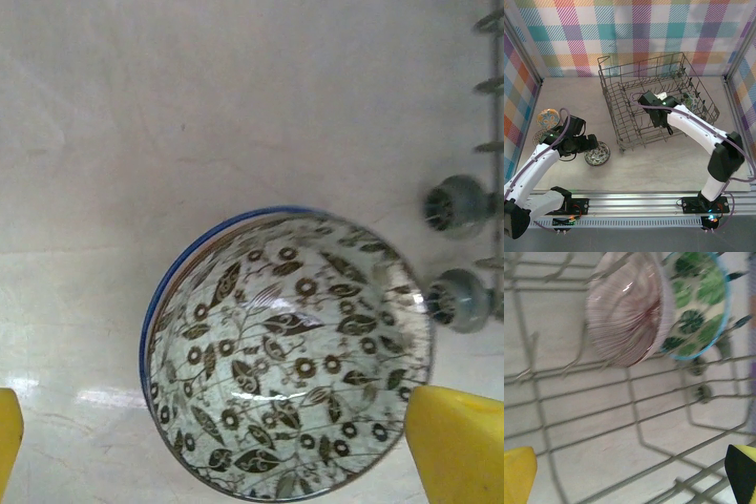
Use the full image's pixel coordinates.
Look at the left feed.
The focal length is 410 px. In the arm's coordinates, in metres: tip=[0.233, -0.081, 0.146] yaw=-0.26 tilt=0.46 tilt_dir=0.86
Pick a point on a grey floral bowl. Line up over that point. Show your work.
Grey floral bowl: at (289, 352)
Where the gripper would land: (170, 329)
Gap right in the image ≈ 0.062 m
Gap up in the image ≈ -0.020 m
Image right, in the arm's axes = (cos(yaw), sin(yaw)) = (cos(-0.26), sin(-0.26)) = (0.966, -0.257)
Image up, in the arm's axes = (-sin(yaw), cos(yaw)) = (0.257, 0.966)
Move = gap right * image right + gap up * image up = 0.062 * (0.966, -0.257) + (-0.020) * (0.257, 0.966) = (0.055, -0.035) m
Target = tip + move = (0.233, -0.081) + (0.055, -0.035) = (0.288, -0.116) m
Length of the move = sqrt(0.055^2 + (-0.035)^2) = 0.065 m
Lined up before the move (within 0.02 m)? 0.065 >= 0.02, so no
